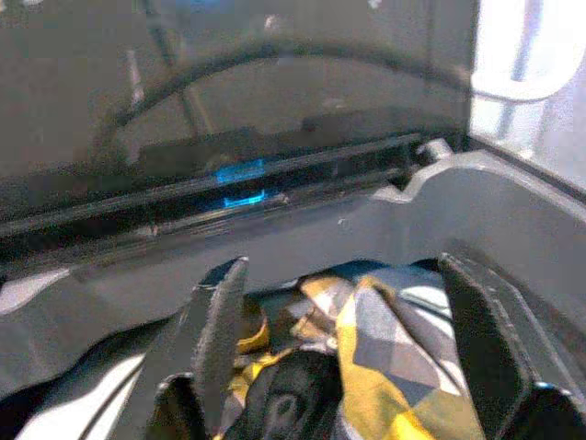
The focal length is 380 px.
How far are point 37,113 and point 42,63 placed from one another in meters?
0.03

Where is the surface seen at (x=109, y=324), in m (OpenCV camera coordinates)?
(-0.141, 0.080, 0.286)

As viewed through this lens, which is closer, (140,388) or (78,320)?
(140,388)

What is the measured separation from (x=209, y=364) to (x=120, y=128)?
0.21 meters

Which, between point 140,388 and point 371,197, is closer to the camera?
point 140,388

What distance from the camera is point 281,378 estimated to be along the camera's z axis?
0.764 feet

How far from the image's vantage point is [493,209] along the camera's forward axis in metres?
0.28

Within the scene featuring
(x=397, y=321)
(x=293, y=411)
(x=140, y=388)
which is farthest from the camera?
(x=397, y=321)

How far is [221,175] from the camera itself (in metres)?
0.28

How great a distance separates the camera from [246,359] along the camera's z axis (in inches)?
12.21

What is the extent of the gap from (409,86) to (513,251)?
14.7 centimetres

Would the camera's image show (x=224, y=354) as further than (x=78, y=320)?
No

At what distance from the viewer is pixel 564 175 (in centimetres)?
26.0

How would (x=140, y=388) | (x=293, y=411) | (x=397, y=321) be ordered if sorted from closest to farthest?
(x=140, y=388)
(x=293, y=411)
(x=397, y=321)

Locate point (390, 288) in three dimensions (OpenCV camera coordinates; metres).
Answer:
(0.086, 0.060, 0.325)

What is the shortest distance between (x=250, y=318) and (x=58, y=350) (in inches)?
5.73

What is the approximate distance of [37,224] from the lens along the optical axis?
0.25 m

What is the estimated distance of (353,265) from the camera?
331 millimetres

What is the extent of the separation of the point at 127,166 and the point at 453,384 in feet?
0.84

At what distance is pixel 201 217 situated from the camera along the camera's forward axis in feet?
0.93

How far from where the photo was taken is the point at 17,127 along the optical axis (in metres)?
0.23

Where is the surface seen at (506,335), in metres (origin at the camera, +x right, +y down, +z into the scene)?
(0.041, 0.022, 0.071)

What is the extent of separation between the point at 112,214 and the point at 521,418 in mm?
265
